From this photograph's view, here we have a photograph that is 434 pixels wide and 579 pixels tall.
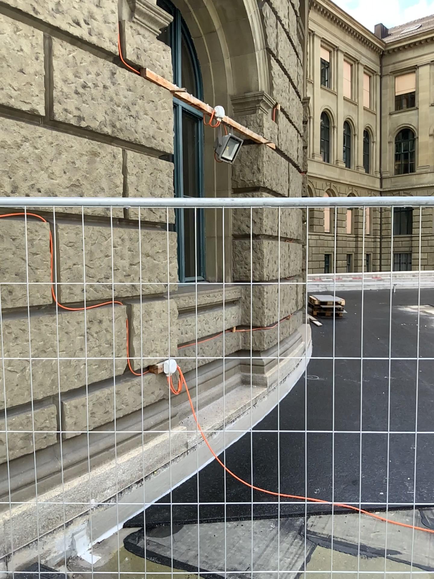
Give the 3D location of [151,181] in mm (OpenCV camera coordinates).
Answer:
(-468, -753, 3404)

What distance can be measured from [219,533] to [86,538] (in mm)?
792

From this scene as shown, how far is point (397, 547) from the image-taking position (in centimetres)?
284

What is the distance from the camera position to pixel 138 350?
3039 mm

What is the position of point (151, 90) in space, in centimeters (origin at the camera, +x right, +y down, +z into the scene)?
(-46, -137, 335)

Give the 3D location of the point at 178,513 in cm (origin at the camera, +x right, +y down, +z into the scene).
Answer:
(-26, 146, 313)

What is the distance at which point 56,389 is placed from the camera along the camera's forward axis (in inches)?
104

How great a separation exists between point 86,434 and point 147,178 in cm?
172

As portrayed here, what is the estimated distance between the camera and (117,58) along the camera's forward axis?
3.06 m

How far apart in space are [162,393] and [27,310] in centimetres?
150

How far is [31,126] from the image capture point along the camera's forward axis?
2555mm

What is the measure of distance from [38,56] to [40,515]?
2.24 m

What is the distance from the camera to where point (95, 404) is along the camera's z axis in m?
2.99

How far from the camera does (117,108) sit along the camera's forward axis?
3.06 meters

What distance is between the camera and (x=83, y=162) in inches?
111

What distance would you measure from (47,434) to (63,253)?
0.99m

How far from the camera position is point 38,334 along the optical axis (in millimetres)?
2604
